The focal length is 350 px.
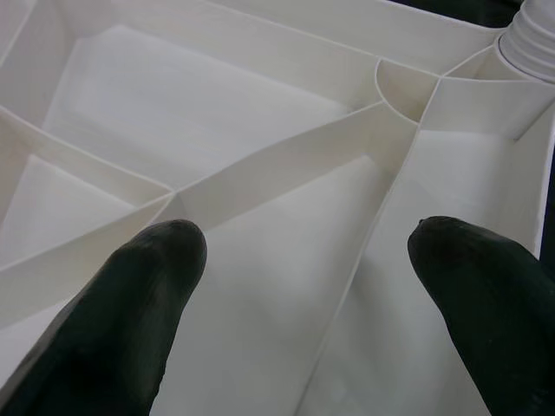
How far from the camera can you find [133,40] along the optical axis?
222 millimetres

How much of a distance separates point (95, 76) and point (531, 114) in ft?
0.78

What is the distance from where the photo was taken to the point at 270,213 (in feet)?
0.52

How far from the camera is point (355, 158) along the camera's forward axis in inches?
6.93

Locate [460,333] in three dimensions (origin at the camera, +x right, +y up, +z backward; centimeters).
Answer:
(3.8, -2.6, -7.3)

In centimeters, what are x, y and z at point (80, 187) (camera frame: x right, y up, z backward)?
(-9.7, 0.9, -16.7)

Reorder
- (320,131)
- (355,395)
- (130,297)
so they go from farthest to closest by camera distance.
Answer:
(320,131)
(355,395)
(130,297)

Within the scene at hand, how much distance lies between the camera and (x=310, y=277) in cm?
14.2

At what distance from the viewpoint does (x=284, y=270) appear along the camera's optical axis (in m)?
0.14

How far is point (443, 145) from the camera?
18.0 cm

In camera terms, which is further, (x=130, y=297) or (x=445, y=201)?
(x=445, y=201)

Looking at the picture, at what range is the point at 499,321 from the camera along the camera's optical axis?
65mm

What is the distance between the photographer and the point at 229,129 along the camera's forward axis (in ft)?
0.61

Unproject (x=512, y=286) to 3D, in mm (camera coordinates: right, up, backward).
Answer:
(44, -15, -66)

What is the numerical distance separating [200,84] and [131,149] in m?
0.06

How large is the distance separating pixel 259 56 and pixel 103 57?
0.326 ft

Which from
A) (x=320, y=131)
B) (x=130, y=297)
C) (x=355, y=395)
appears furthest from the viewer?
(x=320, y=131)

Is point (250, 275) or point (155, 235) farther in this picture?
point (250, 275)

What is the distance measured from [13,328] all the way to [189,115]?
0.12 meters

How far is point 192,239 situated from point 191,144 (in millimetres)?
104

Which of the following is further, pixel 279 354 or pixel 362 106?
pixel 362 106

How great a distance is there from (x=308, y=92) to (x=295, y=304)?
12.1 centimetres

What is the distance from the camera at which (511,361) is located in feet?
0.20
